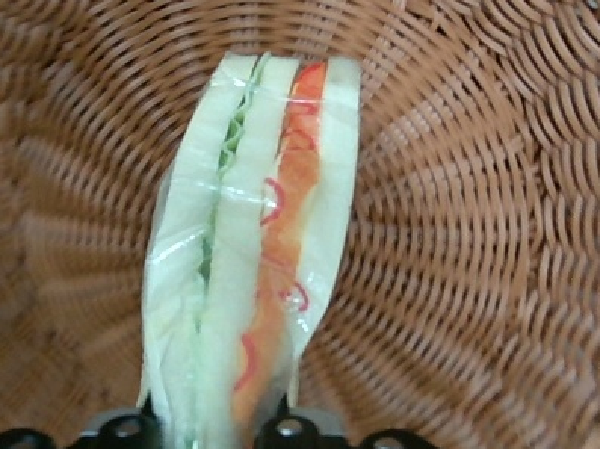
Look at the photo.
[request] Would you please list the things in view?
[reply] There is a sandwich in clear wrapping, a brown woven basket, and part of a dark gripper.
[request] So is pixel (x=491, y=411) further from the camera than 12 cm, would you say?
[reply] yep
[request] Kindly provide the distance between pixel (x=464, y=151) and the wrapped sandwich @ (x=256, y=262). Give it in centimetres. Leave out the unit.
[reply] 12.0
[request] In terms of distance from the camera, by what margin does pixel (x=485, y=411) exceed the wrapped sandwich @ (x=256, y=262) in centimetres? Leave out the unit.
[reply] 9.9
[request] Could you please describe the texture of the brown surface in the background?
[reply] It has a woven, wicker-like texture with strands fanning out from a central area.
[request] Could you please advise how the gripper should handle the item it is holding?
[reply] Grip it gently so that it doesn't get squashed.
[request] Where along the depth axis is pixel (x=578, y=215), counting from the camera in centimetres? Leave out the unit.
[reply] 22.1
